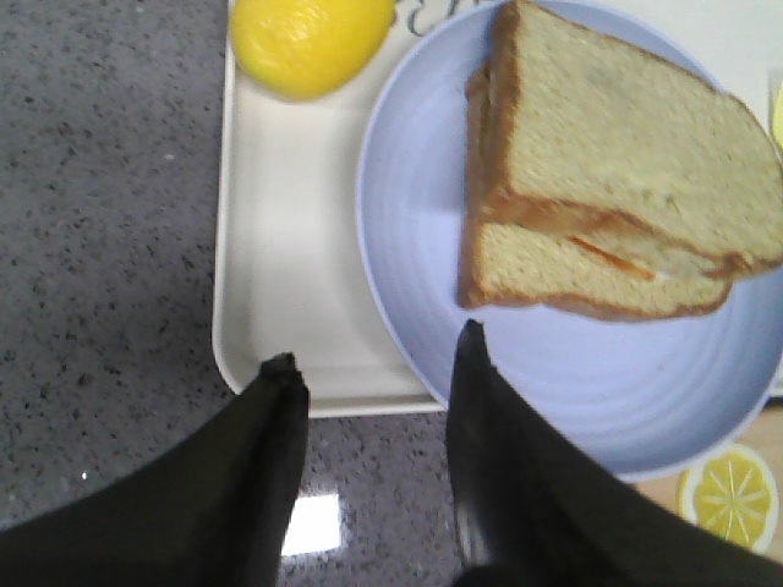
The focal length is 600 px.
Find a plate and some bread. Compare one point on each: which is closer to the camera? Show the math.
Plate: at (649, 394), depth ≈ 28.1 cm
Bread: at (616, 152), depth ≈ 23.3 cm
Compare the depths: 23.3 < 28.1
Answer: bread
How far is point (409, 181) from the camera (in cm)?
27.6
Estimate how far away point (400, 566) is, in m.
0.256
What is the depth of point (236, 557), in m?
0.076
